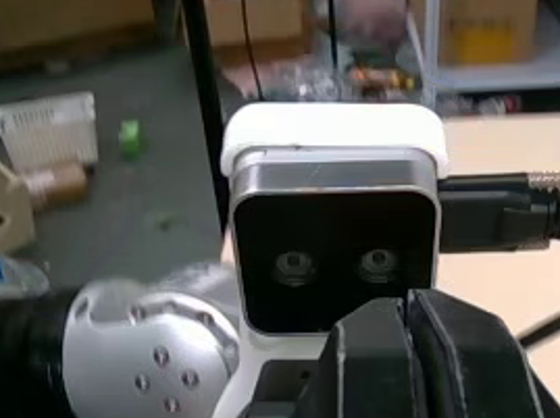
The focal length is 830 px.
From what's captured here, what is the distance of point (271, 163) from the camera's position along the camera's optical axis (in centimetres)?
16.3

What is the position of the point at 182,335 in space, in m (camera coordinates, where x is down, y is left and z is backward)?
(0.038, 0.029, -0.248)

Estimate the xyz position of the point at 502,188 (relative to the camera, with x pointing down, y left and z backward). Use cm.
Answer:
(-0.5, -4.9, -17.5)

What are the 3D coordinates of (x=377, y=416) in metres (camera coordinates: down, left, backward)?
(0.017, -0.008, -0.066)

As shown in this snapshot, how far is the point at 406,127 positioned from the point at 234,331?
103 mm

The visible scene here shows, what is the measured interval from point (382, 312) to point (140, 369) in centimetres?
18.2

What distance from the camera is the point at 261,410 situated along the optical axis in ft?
0.554

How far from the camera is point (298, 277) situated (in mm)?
161

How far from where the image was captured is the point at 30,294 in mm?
291

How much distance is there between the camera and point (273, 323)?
168 millimetres

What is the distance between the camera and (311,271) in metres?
0.160

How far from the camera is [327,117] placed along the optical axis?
17.3cm

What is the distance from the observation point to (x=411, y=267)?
157 millimetres

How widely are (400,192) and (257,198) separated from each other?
2.7 cm

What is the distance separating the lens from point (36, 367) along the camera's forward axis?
274 mm
